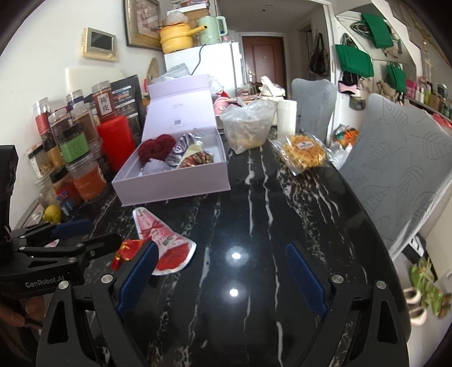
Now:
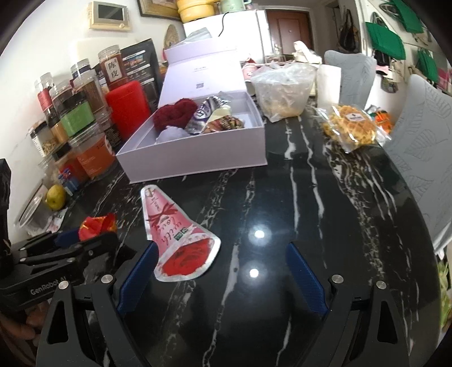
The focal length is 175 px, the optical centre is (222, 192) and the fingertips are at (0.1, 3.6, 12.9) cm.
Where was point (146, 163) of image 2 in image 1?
[136, 190]
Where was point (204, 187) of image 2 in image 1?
[182, 208]
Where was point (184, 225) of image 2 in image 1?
[169, 234]
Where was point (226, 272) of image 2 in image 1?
[201, 265]
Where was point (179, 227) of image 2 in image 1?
[166, 236]
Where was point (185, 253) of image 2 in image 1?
[171, 253]
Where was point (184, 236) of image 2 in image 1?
[169, 242]
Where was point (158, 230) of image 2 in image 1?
[150, 239]
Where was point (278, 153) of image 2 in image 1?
[241, 179]
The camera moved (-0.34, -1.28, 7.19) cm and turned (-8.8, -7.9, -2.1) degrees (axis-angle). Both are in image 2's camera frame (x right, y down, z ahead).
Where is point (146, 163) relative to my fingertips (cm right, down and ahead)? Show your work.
Same point in image 1: (136, 190)
Lens distortion: too large to triangulate
Estimated depth ≈ 23.7 cm
Right of the camera ≈ -11.2 cm
Down from the camera ≈ -4.3 cm
From the fingertips = (right, down, depth) − fingertips = (-11.2, -4.3, 23.7) − (0.1, 3.6, 12.9) = (-11.3, -7.9, 10.8) cm
If I closed now, would that point be between the fingertips? no
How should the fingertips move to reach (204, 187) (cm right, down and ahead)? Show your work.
Same point in image 1: (182, 208)
Lens distortion: small
Corrected for the turn = (182, 208) rotated by (8.8, 7.9, 2.1) degrees = (207, 180)
Shift in y = 180 − 187 = -7 px, too small to triangulate
Estimated depth ≈ 22.5 cm
Right of the camera = (x − centre x) × depth ÷ focal length = (204 − 222) × 22.5 ÷ 175 = -2.3 cm
Down from the camera = (y − centre y) × depth ÷ focal length = (187 − 192) × 22.5 ÷ 175 = -0.6 cm
From the fingertips = (right, down, depth) − fingertips = (-2.3, -0.6, 22.5) − (0.1, 3.6, 12.9) = (-2.4, -4.2, 9.6) cm
If I closed now, would that point be between the fingertips? no
